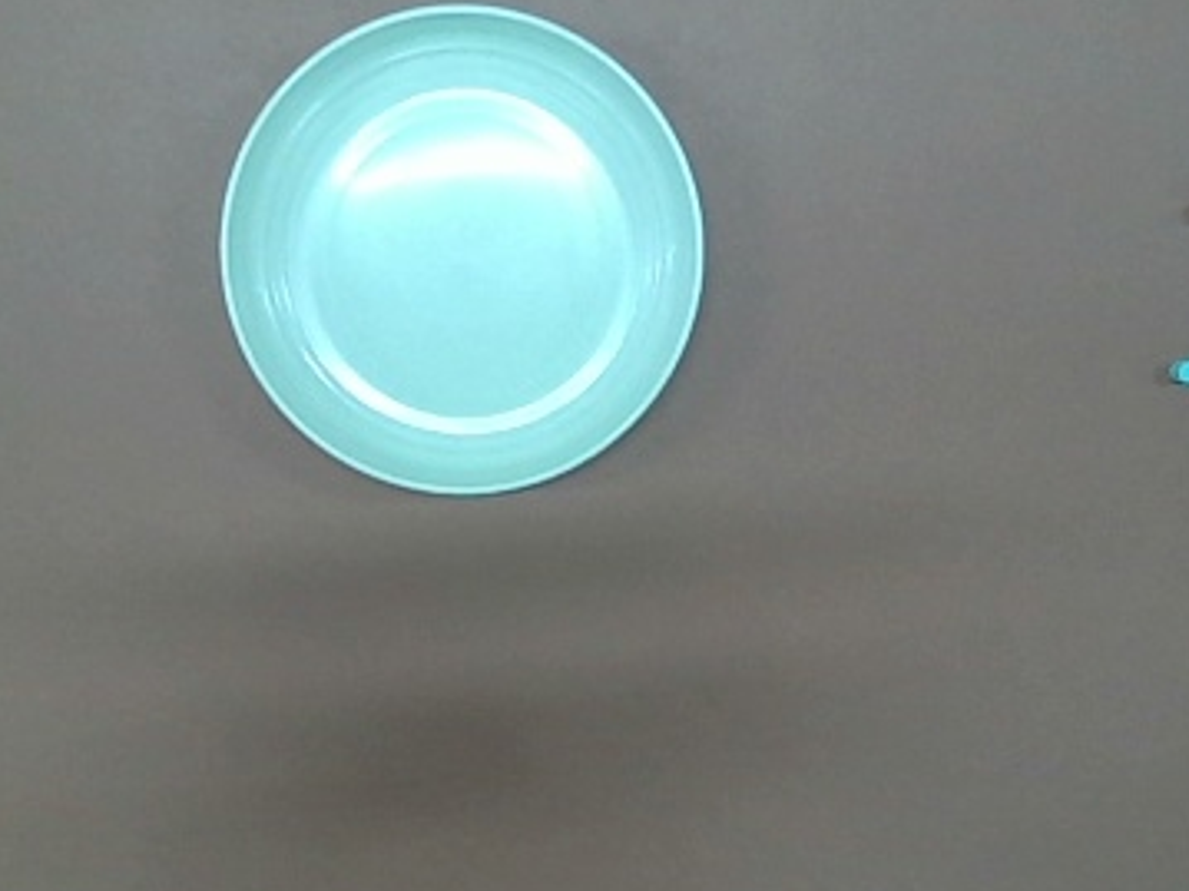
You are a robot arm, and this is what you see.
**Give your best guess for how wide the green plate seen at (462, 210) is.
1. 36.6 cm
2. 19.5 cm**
2

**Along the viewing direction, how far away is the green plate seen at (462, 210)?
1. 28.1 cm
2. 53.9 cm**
2

